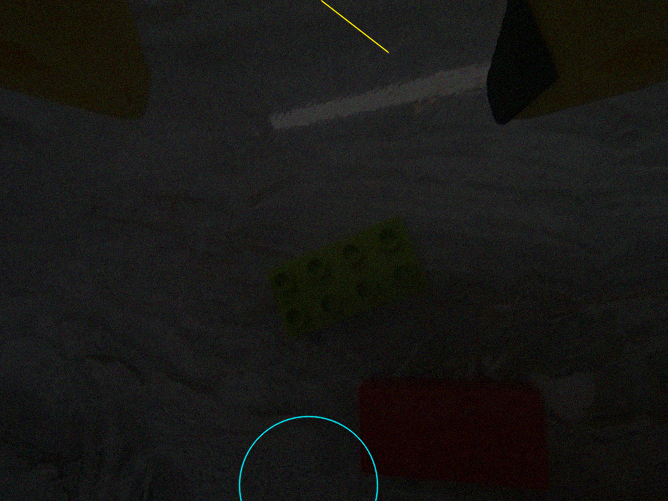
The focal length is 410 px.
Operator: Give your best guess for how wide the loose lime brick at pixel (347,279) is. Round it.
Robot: 3 cm wide.
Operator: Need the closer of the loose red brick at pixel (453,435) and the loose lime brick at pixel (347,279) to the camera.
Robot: The loose red brick is in front.
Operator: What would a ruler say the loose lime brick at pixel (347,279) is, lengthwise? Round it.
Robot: Best guess, 6 cm.
